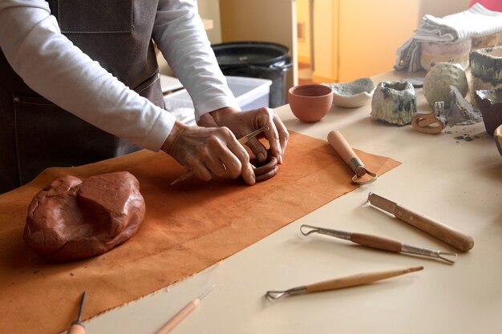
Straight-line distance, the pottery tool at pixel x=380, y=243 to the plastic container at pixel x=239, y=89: 1.00m.
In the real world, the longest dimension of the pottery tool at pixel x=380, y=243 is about 0.21m.
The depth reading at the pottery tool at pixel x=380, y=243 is 0.97m.
